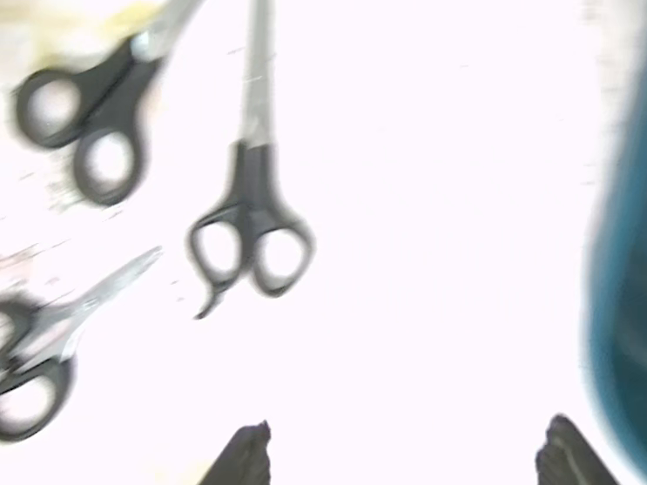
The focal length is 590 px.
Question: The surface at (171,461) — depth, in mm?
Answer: 296 mm

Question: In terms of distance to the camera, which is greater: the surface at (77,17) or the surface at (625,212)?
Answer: the surface at (77,17)

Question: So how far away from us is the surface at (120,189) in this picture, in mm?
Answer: 269 mm

